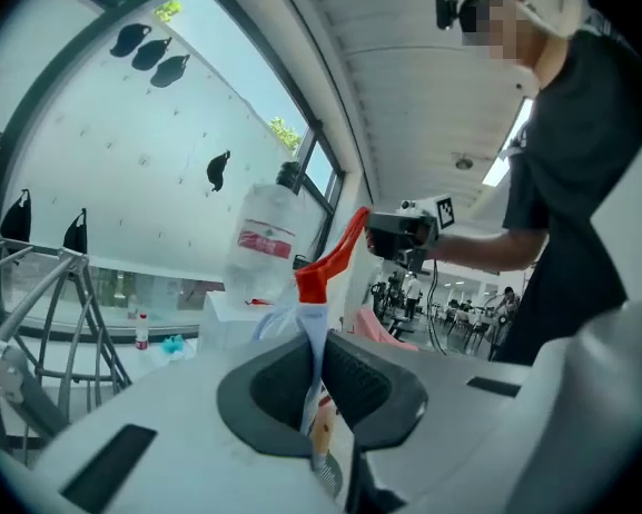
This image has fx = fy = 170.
Relative to the camera, the point at [384, 164] sits at a depth of two hundred twenty-five centimetres.
Along the camera's viewing axis, the point at [418, 203] is twenty-nine centimetres out.
Along the camera's viewing axis, the point at [282, 173] is sixty-five centimetres out.
From where the picture was taken, the point at [260, 154] is about one hundred nine centimetres away.
The distance between the lens and the point at [445, 236] is thirty-one centimetres.
